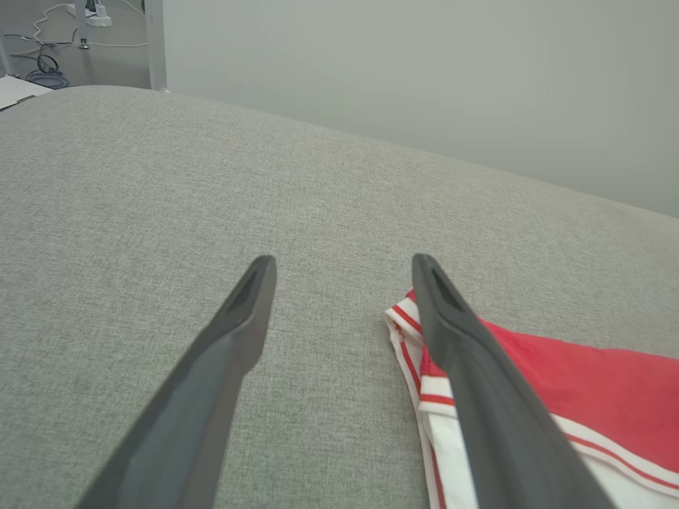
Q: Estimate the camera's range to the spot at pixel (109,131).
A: Roughly 29.4cm.
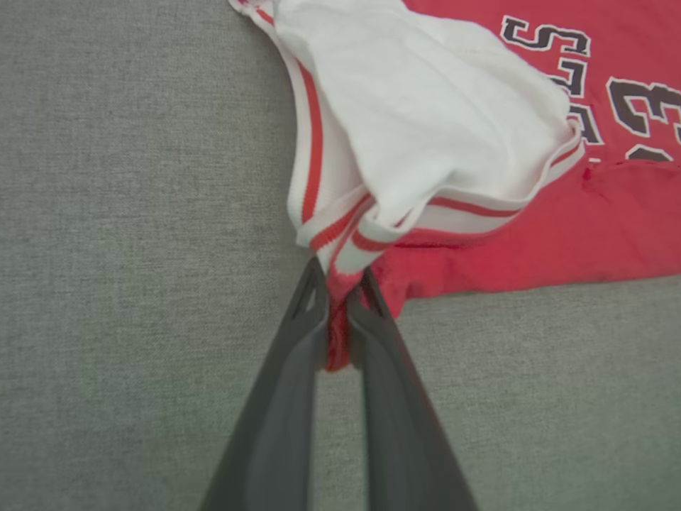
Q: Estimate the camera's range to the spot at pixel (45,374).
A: Roughly 12.1cm.
